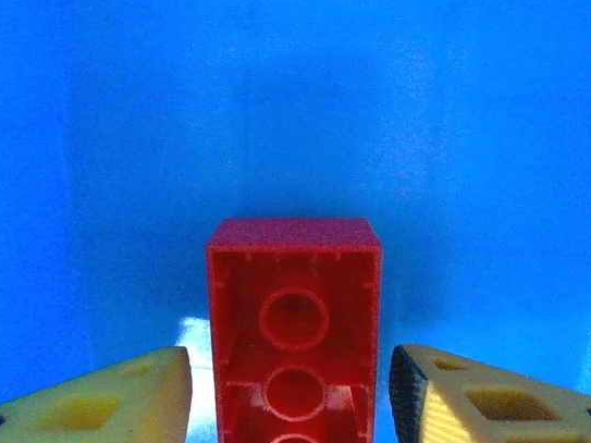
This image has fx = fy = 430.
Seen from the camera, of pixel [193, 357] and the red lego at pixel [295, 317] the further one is pixel [193, 357].
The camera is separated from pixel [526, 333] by 10.5 cm.
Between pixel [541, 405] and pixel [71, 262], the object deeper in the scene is pixel [71, 262].
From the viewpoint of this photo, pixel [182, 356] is 8.7 cm away.
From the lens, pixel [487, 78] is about 8.7 cm away.
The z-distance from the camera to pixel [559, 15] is 8.3 cm.
